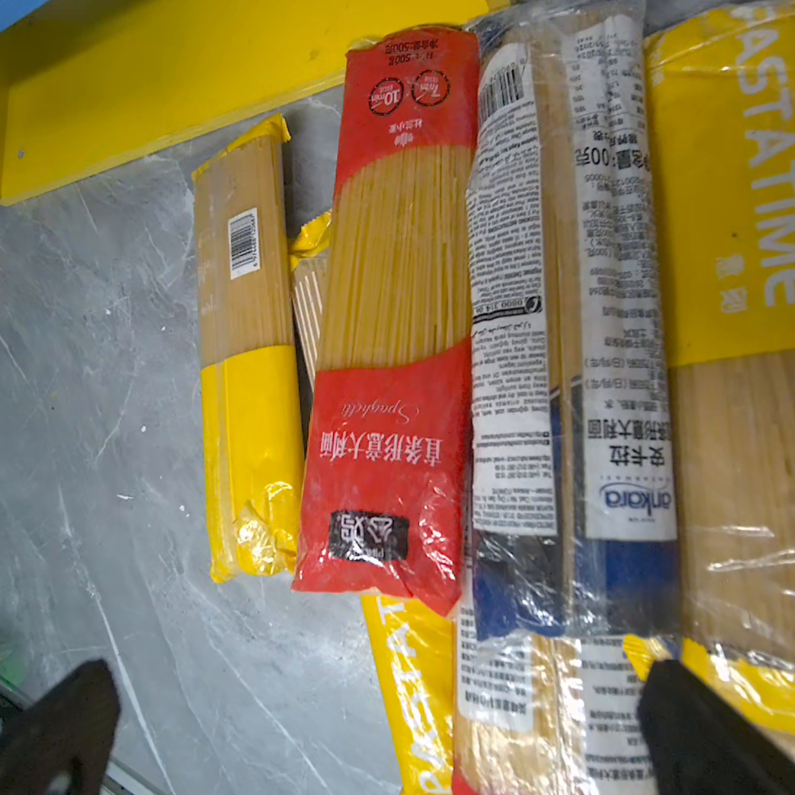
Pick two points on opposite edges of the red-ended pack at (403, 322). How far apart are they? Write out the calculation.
Actual size ~ 27.8 cm
Opposite edges: (376, 591), (434, 27)
Apparent size = sqrt((434 - 376)**2 + (591 - 27)**2) = 567 px
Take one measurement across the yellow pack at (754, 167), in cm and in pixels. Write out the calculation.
Actual size ~ 14.1 cm
Opposite edges: (736, 6), (775, 350)
Apparent size = sqrt((775 - 736)**2 + (350 - 6)**2) = 346 px
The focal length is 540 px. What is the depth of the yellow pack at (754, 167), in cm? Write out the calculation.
Depth = focal length * actual size / apparent size = 540 * 14.1 / 346 = 22.0 cm
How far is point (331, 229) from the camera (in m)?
0.299
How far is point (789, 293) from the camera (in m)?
0.193
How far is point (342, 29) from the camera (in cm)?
34.4
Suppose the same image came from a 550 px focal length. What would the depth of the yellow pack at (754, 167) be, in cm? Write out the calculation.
Depth = focal length * actual size / apparent size = 550 * 14.1 / 346 = 22.4 cm
